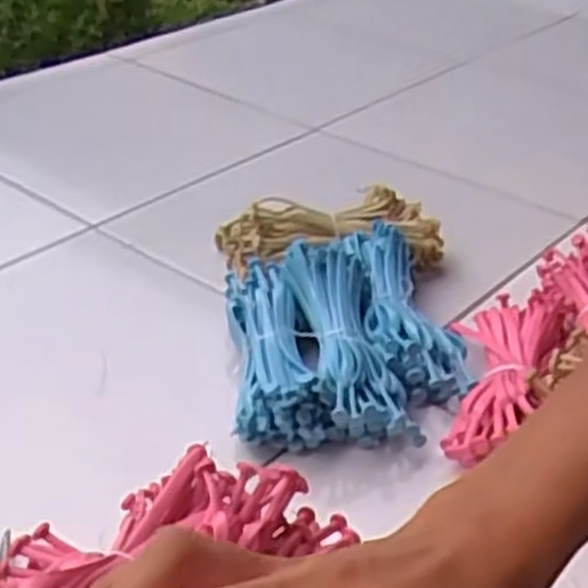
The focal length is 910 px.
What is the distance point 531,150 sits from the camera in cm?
160.3

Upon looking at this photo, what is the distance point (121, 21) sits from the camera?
2.51m

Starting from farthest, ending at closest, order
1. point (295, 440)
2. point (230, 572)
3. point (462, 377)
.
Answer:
1. point (462, 377)
2. point (295, 440)
3. point (230, 572)

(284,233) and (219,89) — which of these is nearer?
(284,233)

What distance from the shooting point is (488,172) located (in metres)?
1.54

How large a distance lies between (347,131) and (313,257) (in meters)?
0.48

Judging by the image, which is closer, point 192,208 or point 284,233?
point 284,233

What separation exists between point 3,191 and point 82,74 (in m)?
0.34

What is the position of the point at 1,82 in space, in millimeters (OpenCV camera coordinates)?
(-403, -291, 1245)

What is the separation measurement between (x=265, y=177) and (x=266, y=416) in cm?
53.7

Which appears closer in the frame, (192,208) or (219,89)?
(192,208)

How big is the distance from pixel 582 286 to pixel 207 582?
658mm

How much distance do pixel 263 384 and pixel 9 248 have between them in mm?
479

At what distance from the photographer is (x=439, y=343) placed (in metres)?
0.77

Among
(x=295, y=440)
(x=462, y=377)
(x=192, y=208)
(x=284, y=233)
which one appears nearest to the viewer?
(x=295, y=440)

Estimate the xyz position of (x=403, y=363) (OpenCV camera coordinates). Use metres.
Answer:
(0.089, 0.056, 0.734)

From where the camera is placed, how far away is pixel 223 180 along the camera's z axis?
109.2 cm

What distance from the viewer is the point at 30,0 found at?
213.5 centimetres

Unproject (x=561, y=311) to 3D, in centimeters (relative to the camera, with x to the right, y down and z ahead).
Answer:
(23.2, 1.5, 78.9)

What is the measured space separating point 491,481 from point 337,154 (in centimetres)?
97.2

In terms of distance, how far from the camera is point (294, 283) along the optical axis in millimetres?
798

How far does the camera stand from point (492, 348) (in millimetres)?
774

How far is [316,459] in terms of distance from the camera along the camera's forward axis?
70.4 centimetres
